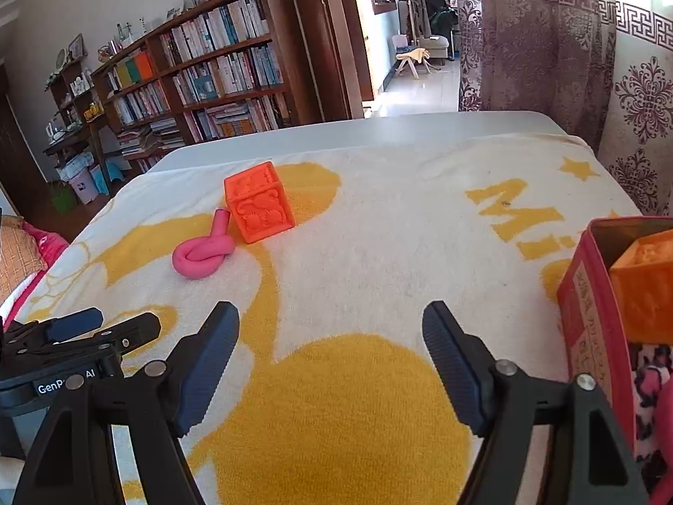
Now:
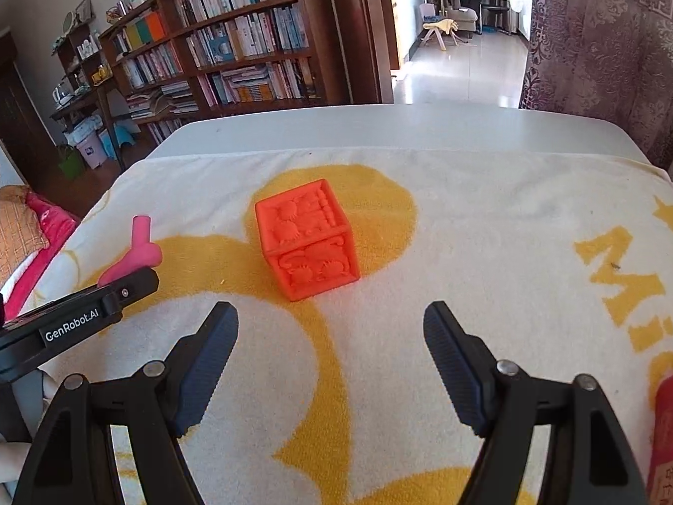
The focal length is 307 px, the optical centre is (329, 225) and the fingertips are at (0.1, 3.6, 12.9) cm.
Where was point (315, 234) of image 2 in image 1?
[259, 189]
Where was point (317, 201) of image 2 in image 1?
[263, 173]
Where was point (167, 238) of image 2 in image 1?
[162, 222]
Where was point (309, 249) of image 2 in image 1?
[255, 199]
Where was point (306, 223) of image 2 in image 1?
[255, 185]
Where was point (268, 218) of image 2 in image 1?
[231, 186]
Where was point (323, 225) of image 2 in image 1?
[265, 184]
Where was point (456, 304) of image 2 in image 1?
[362, 236]
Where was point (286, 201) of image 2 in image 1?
[244, 176]
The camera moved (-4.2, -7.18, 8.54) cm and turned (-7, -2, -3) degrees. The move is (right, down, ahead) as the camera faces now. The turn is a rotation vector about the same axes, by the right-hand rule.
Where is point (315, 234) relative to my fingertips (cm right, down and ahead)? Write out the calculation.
Same point in image 1: (259, 189)
Lens distortion: small
Without the rotation = (259, 189) rotated by (7, 2, 3) degrees = (272, 147)
Disparity in y = 147 − 234 = -87 px
Pixels from centre = 147 − 225 = -78 px
Depth = (focal length × move down − pixels from centre × move ahead) / disparity = (307 × (-7.18) − (-78) × 8.54) / (-87) = (-2204.26 − (-666.12)) / (-87) = -1538.14 / (-87) = 17.7 cm
Right of the camera = (x − centre x) × depth / focal length = (315 − 329) × 17.7 / 307 = -0.8 cm
Down from the camera = (y − centre y) × depth / focal length = (234 − 225) × 17.7 / 307 = 0.5 cm
Offset = (right, down, depth) − fingertips = (-0.8, 0.5, 17.7) − (0.1, 3.6, 12.9) = (-0.9, -3.1, 4.8) cm
If I closed now, would that point be between the fingertips? no
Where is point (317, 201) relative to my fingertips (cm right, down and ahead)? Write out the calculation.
Same point in image 1: (263, 173)
Lens distortion: small
Without the rotation = (263, 173) rotated by (7, 2, 3) degrees = (276, 131)
Disparity in y = 131 − 201 = -70 px
Pixels from centre = 131 − 225 = -94 px
Depth = (focal length × move down − pixels from centre × move ahead) / disparity = (307 × (-7.18) − (-94) × 8.54) / (-70) = (-2204.26 − (-802.76)) / (-70) = -1401.5 / (-70) = 20.0 cm
Right of the camera = (x − centre x) × depth / focal length = (317 − 329) × 20.0 / 307 = -0.8 cm
Down from the camera = (y − centre y) × depth / focal length = (201 − 225) × 20.0 / 307 = -1.6 cm
Offset = (right, down, depth) − fingertips = (-0.8, -1.6, 20.0) − (0.1, 3.6, 12.9) = (-0.9, -5.2, 7.1) cm
If I closed now, would that point be between the fingertips? no
